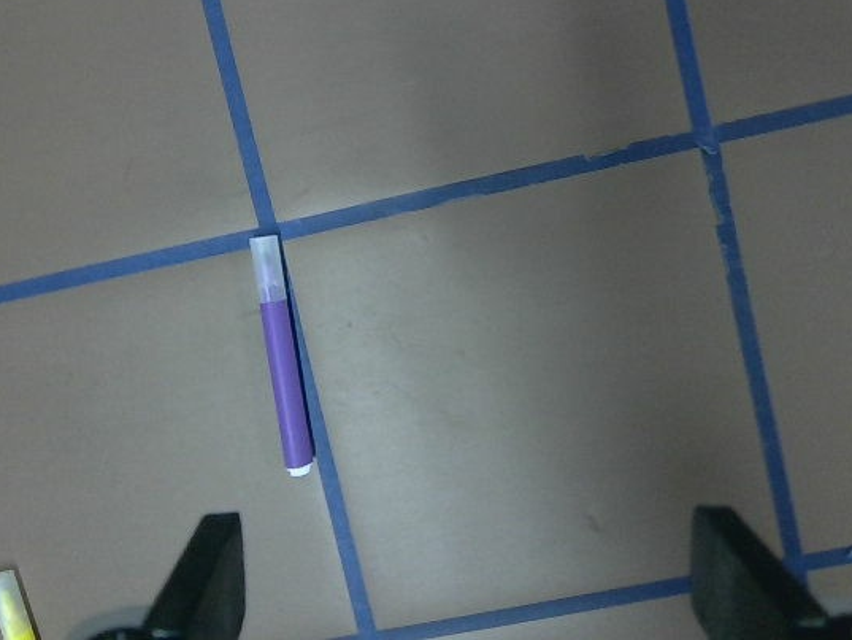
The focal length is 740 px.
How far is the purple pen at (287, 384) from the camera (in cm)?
41.1
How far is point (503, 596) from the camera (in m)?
0.418
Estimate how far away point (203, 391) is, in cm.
42.0
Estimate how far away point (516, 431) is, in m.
0.410
